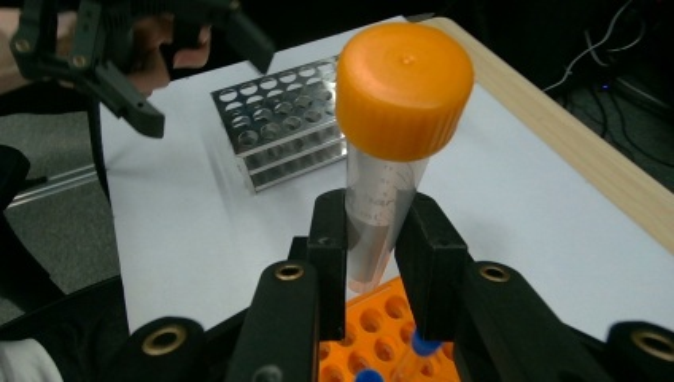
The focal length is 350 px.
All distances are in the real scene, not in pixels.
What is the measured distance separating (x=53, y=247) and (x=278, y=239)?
1.14 m

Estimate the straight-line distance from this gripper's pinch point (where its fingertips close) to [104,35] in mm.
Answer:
190

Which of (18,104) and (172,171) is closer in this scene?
(172,171)

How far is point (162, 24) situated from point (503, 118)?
406mm

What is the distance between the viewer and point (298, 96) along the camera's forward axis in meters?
0.38

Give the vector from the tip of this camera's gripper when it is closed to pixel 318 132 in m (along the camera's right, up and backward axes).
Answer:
(-0.028, 0.073, -0.266)

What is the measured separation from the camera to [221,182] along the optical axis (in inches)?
15.87

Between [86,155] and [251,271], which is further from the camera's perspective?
[86,155]

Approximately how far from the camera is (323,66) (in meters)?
0.41

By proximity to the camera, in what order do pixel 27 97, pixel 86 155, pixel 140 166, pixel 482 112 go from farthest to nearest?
pixel 86 155
pixel 27 97
pixel 482 112
pixel 140 166

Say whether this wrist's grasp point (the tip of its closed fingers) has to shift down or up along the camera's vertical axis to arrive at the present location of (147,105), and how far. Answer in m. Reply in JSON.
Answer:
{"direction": "up", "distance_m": 0.054}

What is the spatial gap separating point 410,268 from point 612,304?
1.119ft

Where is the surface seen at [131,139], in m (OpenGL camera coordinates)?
(-0.264, 0.068, -0.443)

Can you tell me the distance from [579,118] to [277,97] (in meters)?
1.50

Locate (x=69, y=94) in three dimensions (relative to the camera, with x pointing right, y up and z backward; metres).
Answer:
(-0.940, 0.343, -1.205)

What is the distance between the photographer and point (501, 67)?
55.5cm

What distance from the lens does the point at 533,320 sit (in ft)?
0.18

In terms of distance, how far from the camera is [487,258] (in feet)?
1.13

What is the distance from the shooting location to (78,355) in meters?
0.39

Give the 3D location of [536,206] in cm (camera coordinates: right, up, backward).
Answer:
(22.1, -1.5, -37.8)

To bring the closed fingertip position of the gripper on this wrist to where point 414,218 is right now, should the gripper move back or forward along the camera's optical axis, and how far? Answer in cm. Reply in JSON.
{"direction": "back", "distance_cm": 2.8}

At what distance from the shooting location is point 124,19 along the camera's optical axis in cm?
20.9

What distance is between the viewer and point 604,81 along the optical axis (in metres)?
1.49

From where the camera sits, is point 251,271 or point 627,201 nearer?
point 251,271

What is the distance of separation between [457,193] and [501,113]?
0.505ft

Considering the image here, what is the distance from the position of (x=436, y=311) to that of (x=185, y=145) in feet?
1.40

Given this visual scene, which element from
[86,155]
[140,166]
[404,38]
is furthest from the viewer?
[86,155]
